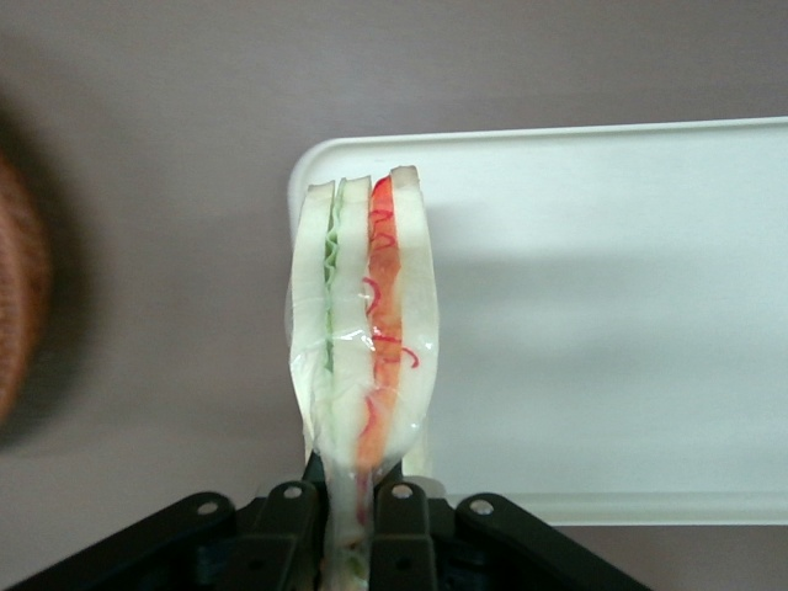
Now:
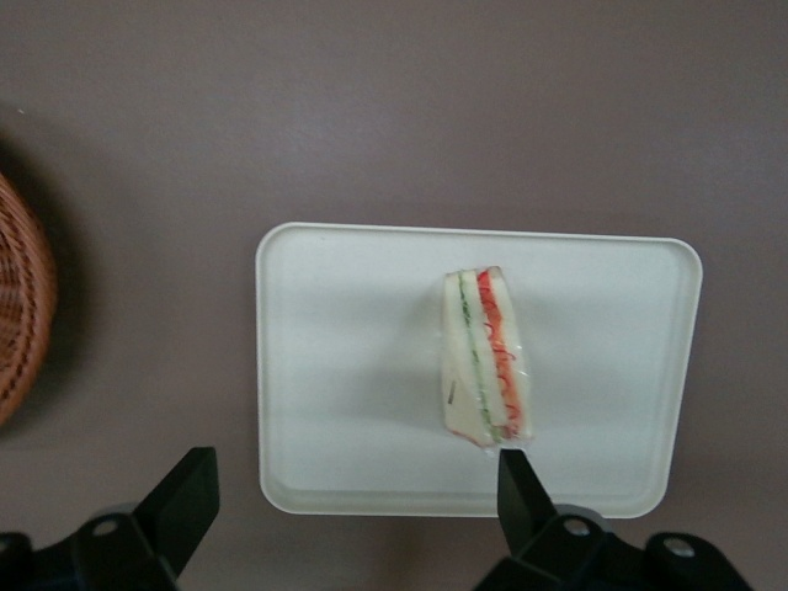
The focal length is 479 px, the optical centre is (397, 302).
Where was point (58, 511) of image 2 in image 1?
[88, 527]
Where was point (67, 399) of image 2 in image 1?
[80, 395]
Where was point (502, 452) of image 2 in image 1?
on the gripper
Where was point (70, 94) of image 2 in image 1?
out of view
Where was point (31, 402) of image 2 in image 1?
[40, 399]
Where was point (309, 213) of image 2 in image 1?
[358, 126]
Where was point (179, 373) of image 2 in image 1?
[208, 356]
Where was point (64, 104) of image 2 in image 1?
[21, 3]
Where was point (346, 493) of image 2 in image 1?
hidden
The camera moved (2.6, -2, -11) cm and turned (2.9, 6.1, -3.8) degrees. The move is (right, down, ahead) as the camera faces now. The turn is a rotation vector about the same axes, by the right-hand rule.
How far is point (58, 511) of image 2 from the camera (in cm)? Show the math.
Match in image 1: (88, 527)
Lens distortion: small
Corrected for the turn = (88, 527) rotated by (-2.9, -6.1, 3.8) degrees = (-17, 552)
Shift in x = -17 - 58 = -75 px
Pixels from centre = -17 - 397 = -414 px
Depth = (focal length × move right - pixels from centre × move ahead) / shift = (479 × 2.6 - (-414) × (-11)) / (-75) = (1245.4 - 4554) / (-75) = -3308.6 / (-75) = 44.1 cm
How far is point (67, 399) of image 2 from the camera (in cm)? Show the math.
Match in image 1: (80, 395)
Lens distortion: small
Corrected for the turn = (80, 395) rotated by (-2.9, -6.1, 3.8) degrees = (-10, 404)
Shift in x = -10 - 67 = -77 px
Pixels from centre = -10 - 397 = -407 px
Depth = (focal length × move right - pixels from centre × move ahead) / shift = (479 × 2.6 - (-407) × (-11)) / (-77) = (1245.4 - 4477) / (-77) = -3231.6 / (-77) = 42.0 cm
